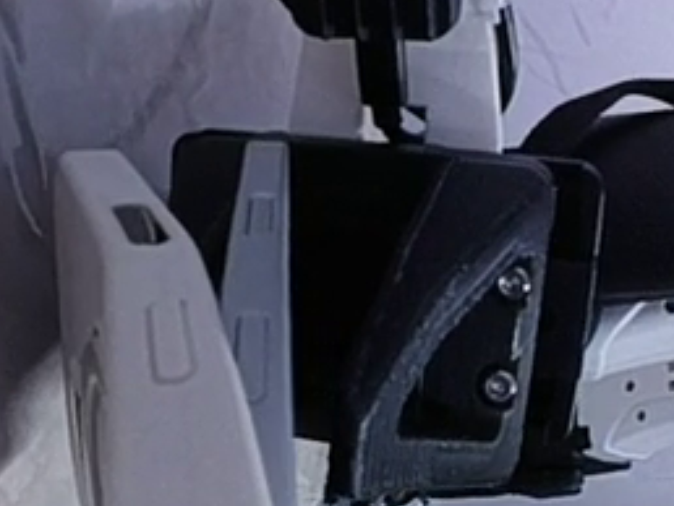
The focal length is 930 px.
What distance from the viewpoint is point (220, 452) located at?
0.305 ft

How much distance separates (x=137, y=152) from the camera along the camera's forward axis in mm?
246

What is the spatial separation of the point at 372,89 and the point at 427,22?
2.8 cm

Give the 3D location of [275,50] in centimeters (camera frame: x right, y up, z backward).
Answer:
(-2.5, 8.6, -38.6)

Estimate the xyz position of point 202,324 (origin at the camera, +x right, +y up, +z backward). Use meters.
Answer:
(-0.016, -0.009, -0.111)

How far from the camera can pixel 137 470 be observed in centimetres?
9.0

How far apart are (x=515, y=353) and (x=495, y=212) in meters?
0.026

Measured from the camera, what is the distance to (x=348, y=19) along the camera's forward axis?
0.184m

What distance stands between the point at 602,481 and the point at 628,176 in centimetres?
62.2

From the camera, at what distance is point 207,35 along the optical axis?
0.997 feet

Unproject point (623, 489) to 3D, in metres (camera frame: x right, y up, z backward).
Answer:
(0.269, -0.219, -0.818)

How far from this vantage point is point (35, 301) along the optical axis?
194 mm

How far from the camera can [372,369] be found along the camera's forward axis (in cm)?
15.3

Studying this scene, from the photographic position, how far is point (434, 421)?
16.6cm

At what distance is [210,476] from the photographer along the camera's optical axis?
9.0 centimetres
